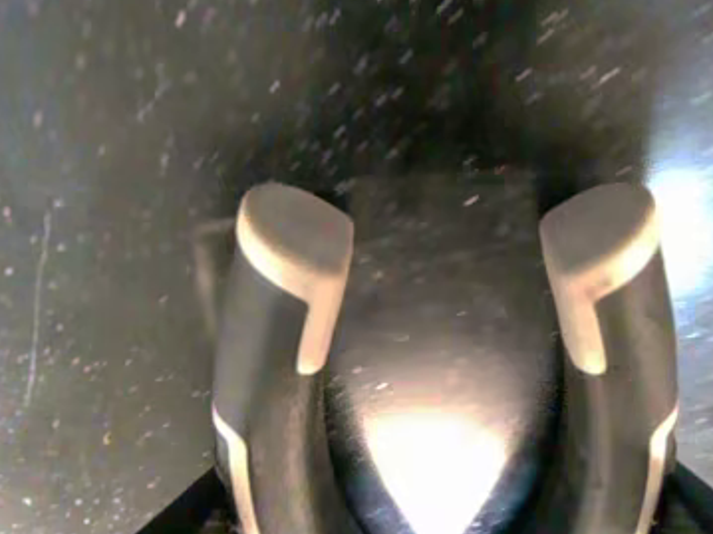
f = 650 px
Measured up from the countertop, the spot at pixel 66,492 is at 0.00 metres.
